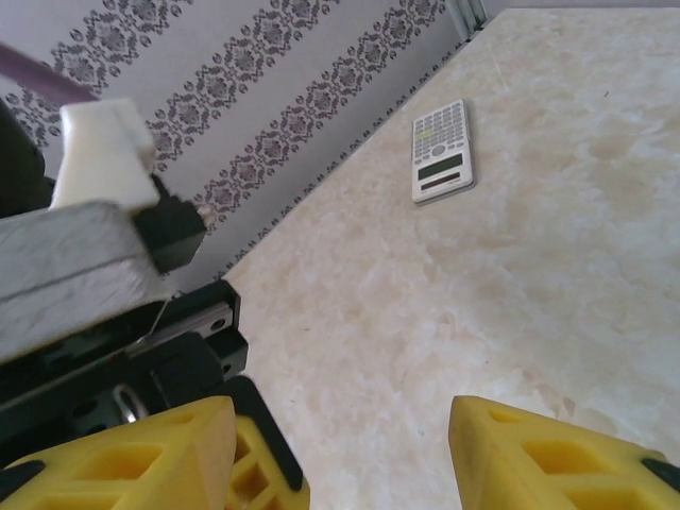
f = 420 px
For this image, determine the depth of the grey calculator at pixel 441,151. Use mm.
544
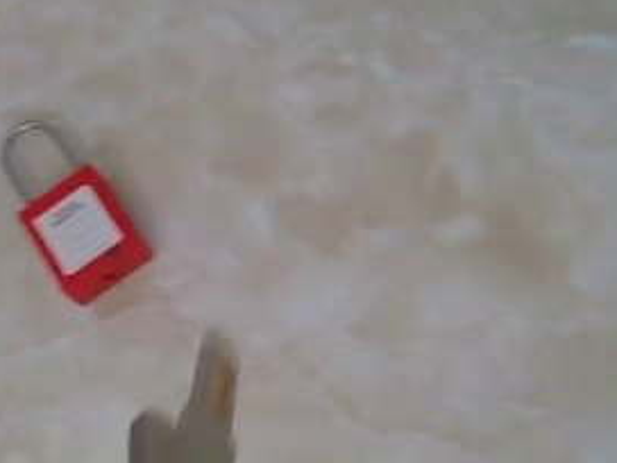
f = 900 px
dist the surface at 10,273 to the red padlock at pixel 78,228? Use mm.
45
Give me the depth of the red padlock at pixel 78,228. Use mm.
359
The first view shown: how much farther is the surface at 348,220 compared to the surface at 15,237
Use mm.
529
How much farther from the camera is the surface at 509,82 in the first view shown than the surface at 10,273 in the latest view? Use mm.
193
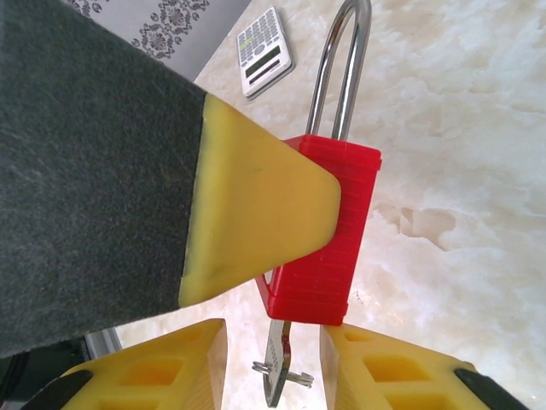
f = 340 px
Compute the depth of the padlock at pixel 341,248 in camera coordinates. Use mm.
83
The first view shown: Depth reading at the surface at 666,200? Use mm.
355
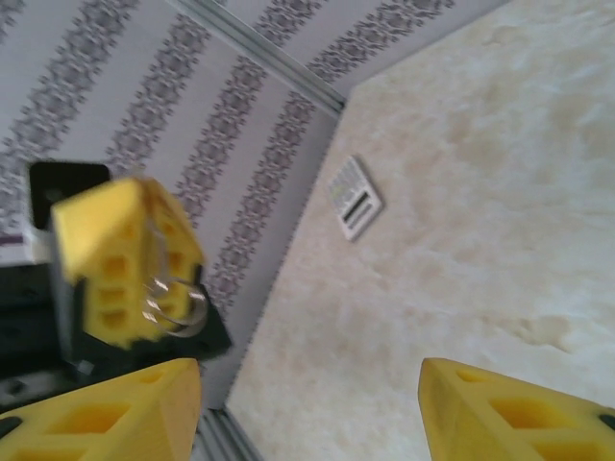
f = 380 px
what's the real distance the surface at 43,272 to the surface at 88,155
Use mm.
576
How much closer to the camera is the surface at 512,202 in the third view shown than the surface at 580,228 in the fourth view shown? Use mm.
101
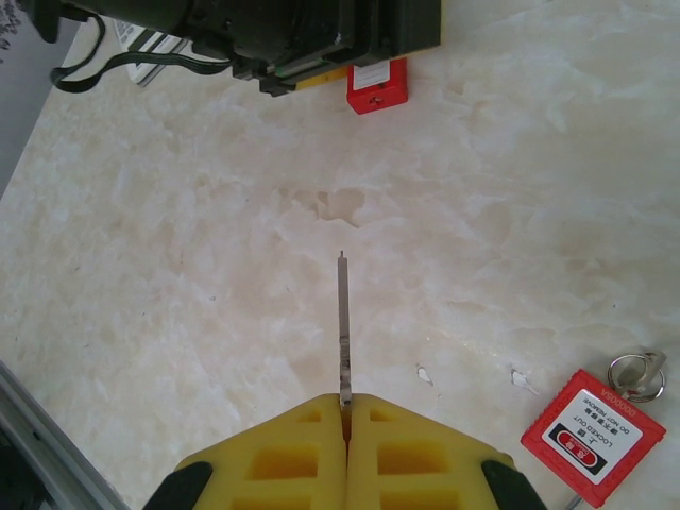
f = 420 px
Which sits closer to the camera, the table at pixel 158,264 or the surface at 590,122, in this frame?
surface at 590,122
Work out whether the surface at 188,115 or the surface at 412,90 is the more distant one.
surface at 188,115
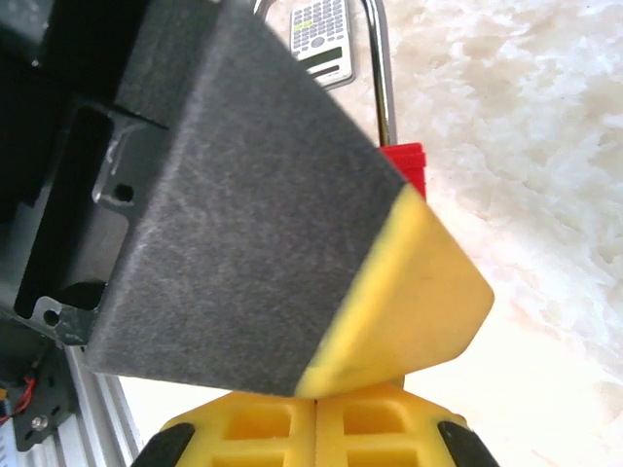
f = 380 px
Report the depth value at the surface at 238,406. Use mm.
70
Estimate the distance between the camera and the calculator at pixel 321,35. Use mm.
484
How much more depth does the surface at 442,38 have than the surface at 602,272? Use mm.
159
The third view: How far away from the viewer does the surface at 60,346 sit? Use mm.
416
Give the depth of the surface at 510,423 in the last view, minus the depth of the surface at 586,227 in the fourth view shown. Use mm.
-63
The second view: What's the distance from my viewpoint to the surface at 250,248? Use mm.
369
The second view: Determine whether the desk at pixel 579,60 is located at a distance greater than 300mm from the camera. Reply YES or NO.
YES
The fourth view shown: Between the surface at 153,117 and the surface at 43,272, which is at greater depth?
surface at 153,117
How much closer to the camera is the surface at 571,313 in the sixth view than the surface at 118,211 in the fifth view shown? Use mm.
164
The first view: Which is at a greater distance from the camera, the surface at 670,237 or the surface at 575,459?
surface at 670,237
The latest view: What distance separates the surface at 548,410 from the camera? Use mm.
240
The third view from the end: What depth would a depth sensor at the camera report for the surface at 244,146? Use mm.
805
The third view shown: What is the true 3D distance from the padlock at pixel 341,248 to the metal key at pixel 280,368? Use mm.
41
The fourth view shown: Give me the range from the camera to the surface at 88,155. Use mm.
665
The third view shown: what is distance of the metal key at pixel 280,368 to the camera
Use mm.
96
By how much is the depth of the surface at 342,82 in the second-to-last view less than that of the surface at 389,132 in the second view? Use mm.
55
